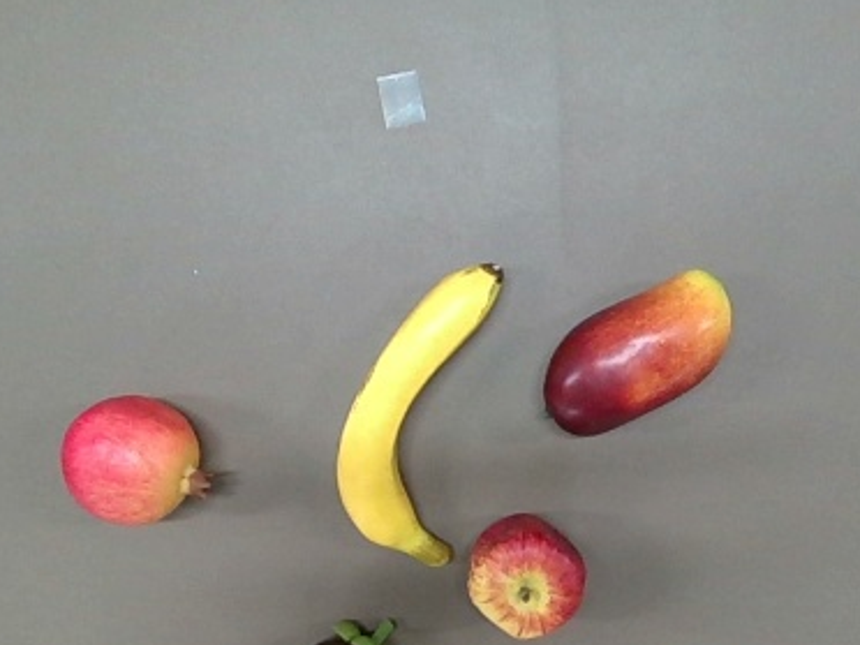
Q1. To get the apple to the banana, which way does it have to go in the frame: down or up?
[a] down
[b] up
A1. [b]

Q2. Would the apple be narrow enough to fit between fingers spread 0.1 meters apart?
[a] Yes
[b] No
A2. [a]

